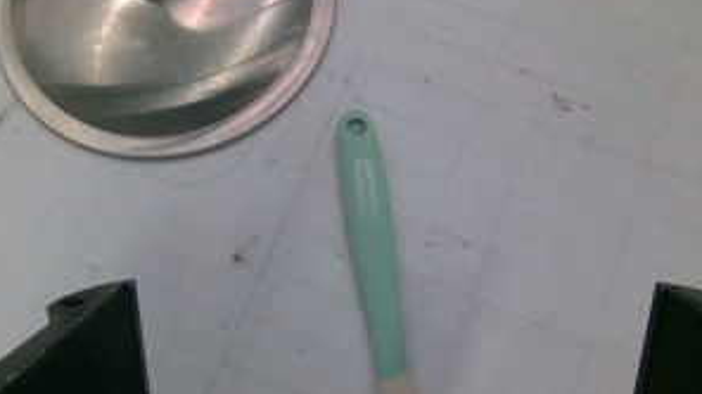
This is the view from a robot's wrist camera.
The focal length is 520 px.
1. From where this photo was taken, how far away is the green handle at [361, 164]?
20.5 cm, roughly.
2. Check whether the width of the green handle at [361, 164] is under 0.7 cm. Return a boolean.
False
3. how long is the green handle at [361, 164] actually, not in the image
It measures roughly 10.6 cm.
